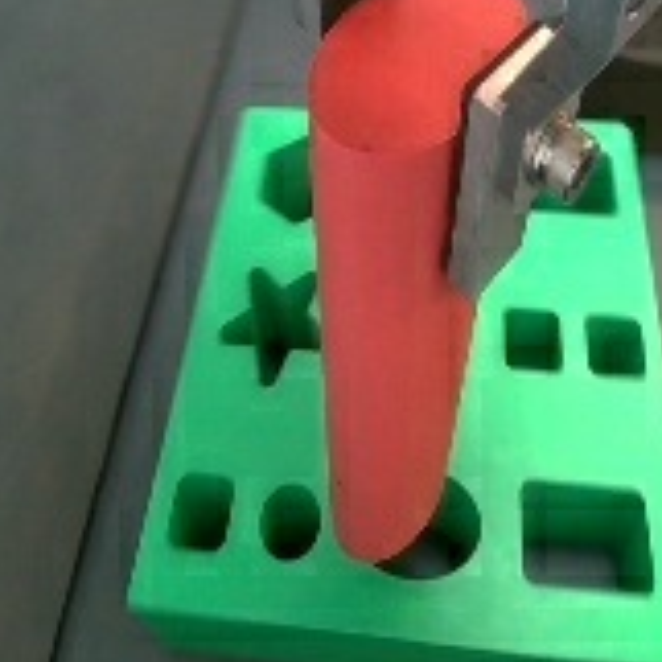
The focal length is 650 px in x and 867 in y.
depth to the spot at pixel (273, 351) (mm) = 371
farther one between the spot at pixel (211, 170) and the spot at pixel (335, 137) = spot at pixel (211, 170)
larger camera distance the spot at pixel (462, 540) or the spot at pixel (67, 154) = spot at pixel (67, 154)
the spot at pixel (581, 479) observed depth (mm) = 276
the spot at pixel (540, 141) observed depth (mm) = 107
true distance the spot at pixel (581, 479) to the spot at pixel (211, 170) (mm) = 292
